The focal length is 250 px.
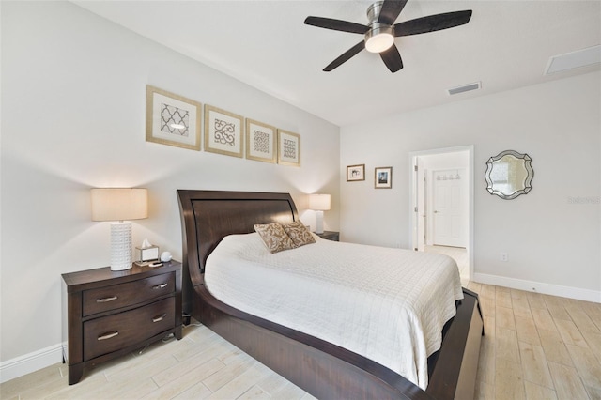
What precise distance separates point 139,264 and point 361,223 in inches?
150

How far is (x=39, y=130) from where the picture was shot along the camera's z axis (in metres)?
1.83

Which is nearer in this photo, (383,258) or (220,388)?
(220,388)

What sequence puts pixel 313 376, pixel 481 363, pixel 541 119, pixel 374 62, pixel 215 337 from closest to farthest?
pixel 313 376
pixel 481 363
pixel 215 337
pixel 374 62
pixel 541 119

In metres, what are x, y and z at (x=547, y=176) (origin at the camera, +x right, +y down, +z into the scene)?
(3.29, -0.31, 3.28)

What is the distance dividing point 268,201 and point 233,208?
1.95 feet

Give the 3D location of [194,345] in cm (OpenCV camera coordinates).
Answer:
(-92, 126, 214)

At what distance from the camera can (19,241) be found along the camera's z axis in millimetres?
1751

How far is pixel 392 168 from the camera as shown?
4.57m

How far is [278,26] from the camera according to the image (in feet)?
7.23

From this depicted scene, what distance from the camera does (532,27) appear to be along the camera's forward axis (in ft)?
7.27

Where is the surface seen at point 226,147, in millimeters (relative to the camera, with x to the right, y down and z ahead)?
(-913, -646, 3059)

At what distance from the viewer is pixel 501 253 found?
358 centimetres

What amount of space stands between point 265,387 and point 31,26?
307 centimetres

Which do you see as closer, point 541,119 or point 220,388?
point 220,388

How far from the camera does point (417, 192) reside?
4449mm

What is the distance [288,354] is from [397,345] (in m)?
0.72

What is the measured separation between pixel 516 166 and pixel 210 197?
4.13 metres

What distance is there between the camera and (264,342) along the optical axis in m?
1.75

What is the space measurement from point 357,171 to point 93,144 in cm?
409

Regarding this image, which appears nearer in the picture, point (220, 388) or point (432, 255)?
point (220, 388)

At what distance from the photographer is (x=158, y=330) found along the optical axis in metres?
2.06

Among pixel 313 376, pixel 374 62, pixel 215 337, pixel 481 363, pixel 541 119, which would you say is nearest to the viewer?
pixel 313 376
